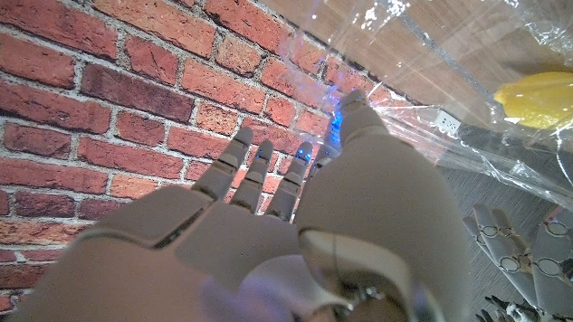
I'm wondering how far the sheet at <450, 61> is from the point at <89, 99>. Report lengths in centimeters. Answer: about 63.0 cm
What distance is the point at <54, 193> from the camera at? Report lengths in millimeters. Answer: about 433 mm
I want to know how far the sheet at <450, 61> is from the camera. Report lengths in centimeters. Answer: about 31.3 cm
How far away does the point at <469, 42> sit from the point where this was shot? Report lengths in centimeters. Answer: about 24.7 cm
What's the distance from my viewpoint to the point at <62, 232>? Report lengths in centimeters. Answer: about 47.1 cm
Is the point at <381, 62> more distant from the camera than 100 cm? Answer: no
